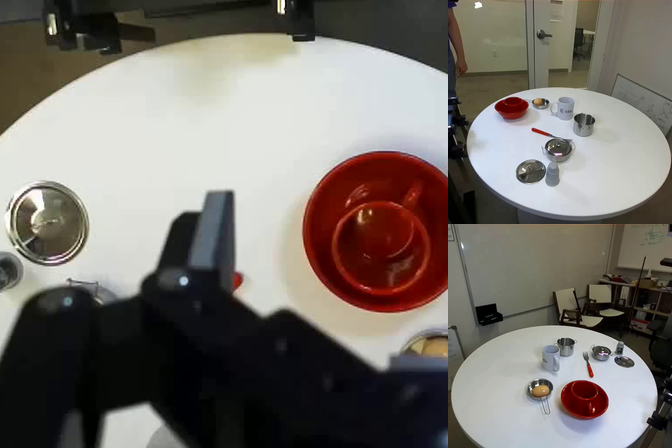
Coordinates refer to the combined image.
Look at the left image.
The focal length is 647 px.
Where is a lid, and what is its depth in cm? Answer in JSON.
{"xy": [47, 223], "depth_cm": 74.8}
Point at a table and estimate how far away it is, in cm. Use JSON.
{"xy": [145, 119], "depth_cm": 71.4}
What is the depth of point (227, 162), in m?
0.704
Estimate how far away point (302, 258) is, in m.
0.698
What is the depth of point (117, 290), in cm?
74.6
